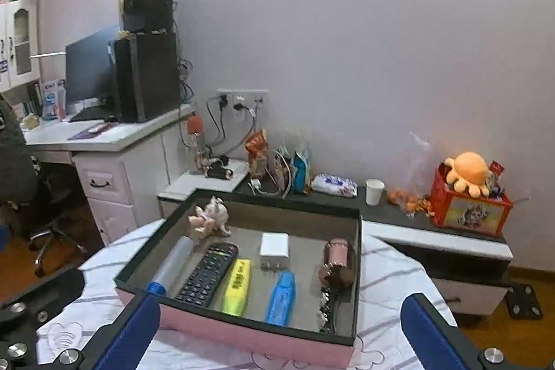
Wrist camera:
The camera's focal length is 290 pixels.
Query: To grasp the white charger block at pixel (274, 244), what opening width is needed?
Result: Approximately 3.9 centimetres
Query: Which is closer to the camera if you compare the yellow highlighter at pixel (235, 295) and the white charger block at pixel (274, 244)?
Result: The yellow highlighter
